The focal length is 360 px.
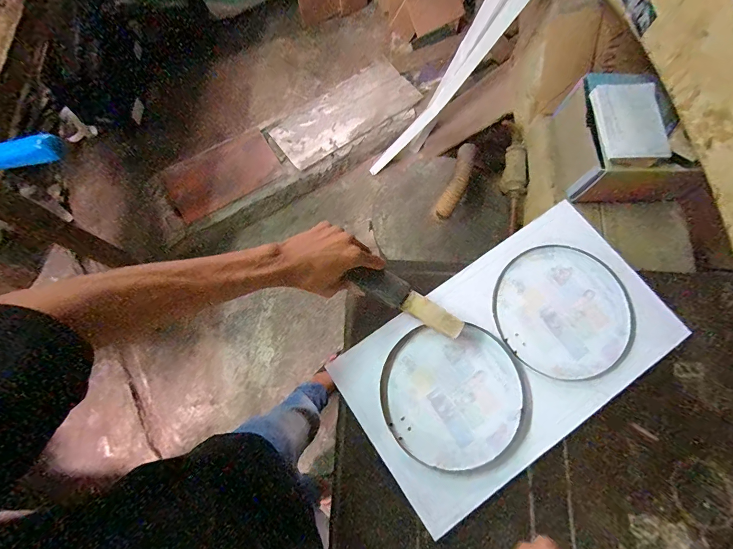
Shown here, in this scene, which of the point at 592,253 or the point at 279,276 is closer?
the point at 279,276

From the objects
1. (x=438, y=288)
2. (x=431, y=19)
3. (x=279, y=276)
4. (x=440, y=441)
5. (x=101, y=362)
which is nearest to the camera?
(x=279, y=276)

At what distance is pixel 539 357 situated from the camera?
51.8 cm

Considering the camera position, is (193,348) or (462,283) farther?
(193,348)

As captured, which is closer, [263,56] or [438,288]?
[438,288]

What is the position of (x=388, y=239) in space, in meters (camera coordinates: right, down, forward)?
(0.065, -0.104, 1.060)

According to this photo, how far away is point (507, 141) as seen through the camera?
1006mm

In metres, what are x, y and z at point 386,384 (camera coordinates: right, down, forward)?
(0.028, 0.157, 0.511)

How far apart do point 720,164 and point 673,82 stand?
14.7cm

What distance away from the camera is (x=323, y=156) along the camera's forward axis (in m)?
1.390

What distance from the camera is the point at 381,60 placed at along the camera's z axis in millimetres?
1540

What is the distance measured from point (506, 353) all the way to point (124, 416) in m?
1.355

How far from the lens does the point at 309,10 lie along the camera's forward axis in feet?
5.486

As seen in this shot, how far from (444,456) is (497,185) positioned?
2.528 feet

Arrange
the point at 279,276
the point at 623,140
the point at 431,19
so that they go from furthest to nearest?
the point at 431,19, the point at 623,140, the point at 279,276

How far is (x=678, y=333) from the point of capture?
523 mm

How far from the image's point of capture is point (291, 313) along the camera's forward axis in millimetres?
1373

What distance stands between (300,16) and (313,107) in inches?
23.53

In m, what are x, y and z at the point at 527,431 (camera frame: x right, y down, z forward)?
(0.221, 0.216, 0.490)

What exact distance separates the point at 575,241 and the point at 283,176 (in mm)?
1083

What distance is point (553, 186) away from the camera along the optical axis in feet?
2.846

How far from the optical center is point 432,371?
0.511 m

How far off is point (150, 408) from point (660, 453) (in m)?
1.449
